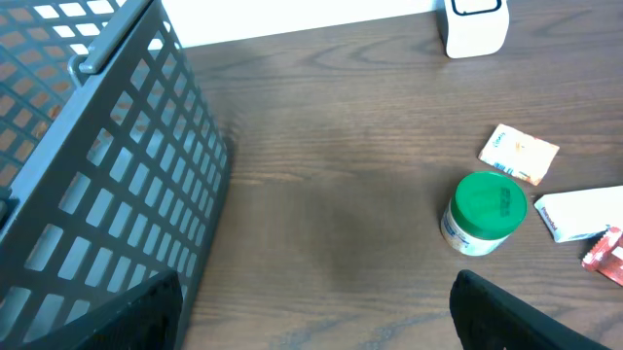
Question: Please say if the green-lidded jar is on the left or right of the tool.
Answer: Right

Question: 0.3 metres forward along the gripper axis — would that still leave it short of the green-lidded jar?
Answer: Nope

Question: Euclidean distance, fingertips → the long white package located at (578, 213)?
Answer: 0.386 metres

